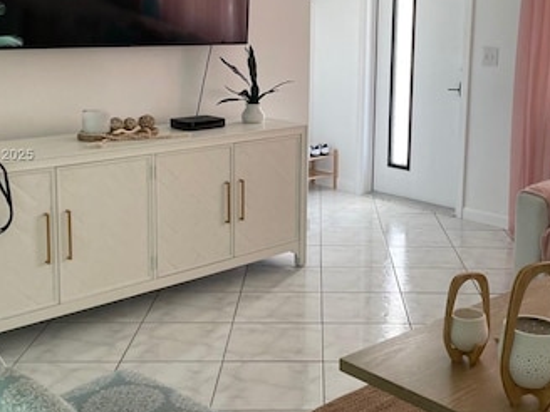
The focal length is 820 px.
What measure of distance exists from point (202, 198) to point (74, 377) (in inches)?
42.7

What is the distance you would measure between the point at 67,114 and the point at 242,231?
1.02 meters

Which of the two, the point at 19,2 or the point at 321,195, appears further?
the point at 321,195

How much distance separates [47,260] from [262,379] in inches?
40.3

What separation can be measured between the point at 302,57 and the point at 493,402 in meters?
3.18

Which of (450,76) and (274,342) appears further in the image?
(450,76)

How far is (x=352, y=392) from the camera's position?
3062mm

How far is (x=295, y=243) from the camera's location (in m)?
4.47

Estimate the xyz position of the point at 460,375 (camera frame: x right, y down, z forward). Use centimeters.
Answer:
(51, 47, 224)

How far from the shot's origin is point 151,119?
391 centimetres

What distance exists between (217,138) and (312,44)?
8.98 feet

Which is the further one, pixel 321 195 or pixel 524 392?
pixel 321 195

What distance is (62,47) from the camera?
3.75 metres

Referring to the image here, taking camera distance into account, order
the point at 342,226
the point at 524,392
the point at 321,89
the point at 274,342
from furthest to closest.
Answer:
the point at 321,89 > the point at 342,226 > the point at 274,342 > the point at 524,392

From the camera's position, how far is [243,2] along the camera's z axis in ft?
14.4

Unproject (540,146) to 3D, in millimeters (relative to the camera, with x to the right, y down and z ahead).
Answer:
(1619, -360, 4847)

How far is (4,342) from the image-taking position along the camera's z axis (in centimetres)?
361

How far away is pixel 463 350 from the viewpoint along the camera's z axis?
7.50 ft

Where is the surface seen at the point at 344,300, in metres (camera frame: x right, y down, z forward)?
(0.34, 0.46, 4.02)

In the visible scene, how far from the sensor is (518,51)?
4873 mm

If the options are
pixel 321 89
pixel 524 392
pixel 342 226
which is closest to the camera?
pixel 524 392

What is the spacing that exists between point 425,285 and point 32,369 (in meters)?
1.95

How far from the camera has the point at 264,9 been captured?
15.3 ft
